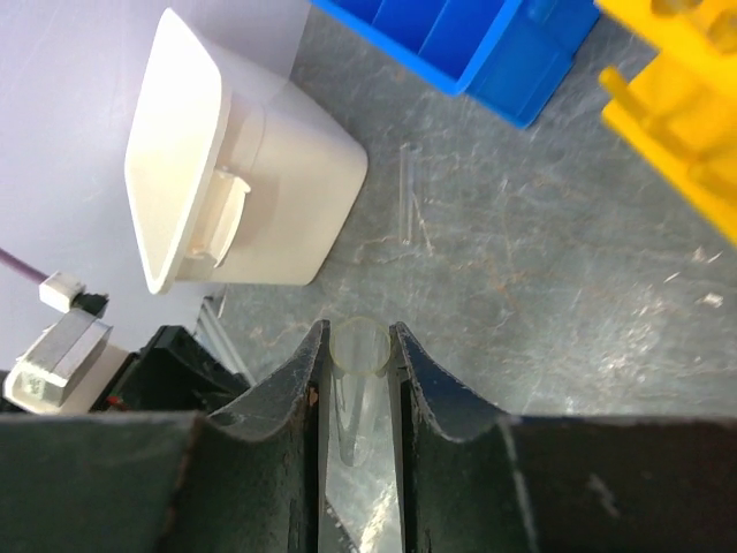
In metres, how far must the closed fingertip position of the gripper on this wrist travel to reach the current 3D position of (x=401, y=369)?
0.048

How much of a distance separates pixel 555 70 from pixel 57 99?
2.014 feet

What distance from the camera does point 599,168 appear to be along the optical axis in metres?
0.297

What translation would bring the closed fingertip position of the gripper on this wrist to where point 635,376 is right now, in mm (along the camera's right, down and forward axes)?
(163, 41, 118)

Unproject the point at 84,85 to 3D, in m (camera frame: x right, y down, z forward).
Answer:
(-0.378, -0.258, 0.598)

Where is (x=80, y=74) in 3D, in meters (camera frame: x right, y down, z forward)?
(-0.379, -0.269, 0.590)

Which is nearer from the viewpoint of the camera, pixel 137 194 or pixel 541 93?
pixel 541 93

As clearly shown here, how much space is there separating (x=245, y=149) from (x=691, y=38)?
1.044 ft

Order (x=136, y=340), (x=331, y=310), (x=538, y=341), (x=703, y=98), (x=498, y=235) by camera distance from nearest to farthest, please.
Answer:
(x=703, y=98)
(x=538, y=341)
(x=498, y=235)
(x=331, y=310)
(x=136, y=340)

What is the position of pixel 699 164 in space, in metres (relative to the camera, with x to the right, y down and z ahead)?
(0.180, -0.062, 0.241)

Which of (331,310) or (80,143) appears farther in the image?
(80,143)

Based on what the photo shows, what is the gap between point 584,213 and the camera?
301mm

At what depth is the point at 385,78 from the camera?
1.587ft

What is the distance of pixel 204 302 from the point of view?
0.829 metres

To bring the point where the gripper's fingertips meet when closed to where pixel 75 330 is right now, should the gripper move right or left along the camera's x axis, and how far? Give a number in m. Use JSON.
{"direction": "left", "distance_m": 0.156}

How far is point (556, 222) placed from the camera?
316 mm

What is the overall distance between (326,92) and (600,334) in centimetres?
44.7

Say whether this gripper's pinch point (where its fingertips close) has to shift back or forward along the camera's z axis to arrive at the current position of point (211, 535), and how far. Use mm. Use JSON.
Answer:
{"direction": "back", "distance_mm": 113}

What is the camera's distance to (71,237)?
671 mm

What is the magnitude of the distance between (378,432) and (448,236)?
19.8 centimetres

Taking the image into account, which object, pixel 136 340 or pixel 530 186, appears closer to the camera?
pixel 530 186

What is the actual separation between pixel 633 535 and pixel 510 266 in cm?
32.5

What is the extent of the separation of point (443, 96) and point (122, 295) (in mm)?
618

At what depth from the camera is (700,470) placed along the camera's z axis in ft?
0.105

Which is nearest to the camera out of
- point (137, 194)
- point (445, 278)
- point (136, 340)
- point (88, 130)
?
point (445, 278)

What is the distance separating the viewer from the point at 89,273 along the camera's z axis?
70.6cm

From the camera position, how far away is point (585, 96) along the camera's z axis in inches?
12.17
